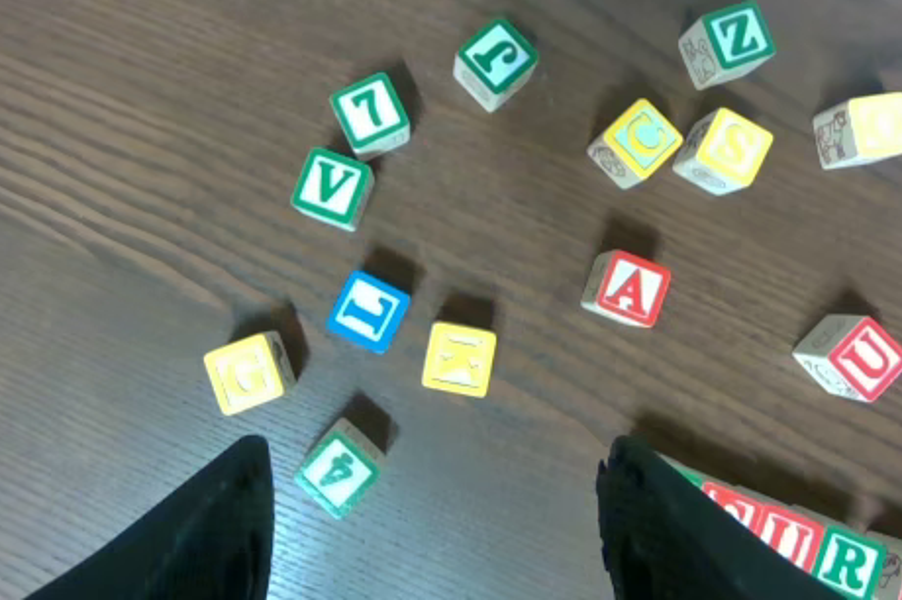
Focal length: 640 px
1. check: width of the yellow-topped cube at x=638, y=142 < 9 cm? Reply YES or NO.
YES
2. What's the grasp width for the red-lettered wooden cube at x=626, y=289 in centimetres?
3.4 cm
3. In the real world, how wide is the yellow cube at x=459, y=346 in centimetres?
3.0 cm
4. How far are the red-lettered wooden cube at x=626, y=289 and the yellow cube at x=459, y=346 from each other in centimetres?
8.3 cm
